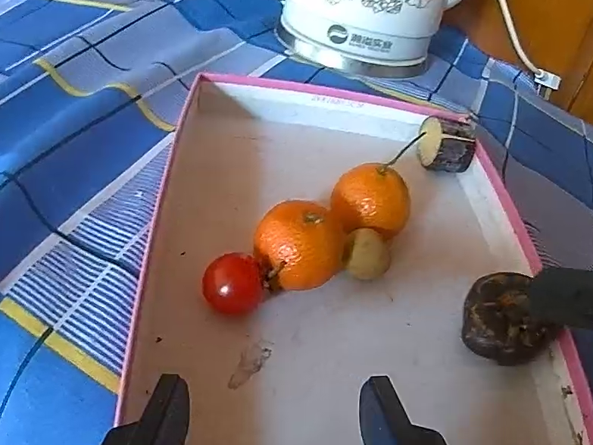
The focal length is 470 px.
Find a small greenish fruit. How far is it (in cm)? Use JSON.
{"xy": [366, 254], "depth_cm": 20.7}
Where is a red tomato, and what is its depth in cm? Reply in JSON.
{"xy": [232, 283], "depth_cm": 18.2}
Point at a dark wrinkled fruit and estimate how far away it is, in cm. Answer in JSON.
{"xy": [491, 319], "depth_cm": 18.8}
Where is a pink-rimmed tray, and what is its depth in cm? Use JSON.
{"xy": [163, 224], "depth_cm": 20.3}
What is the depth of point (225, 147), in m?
0.272
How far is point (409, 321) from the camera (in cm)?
20.9
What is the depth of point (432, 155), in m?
0.279
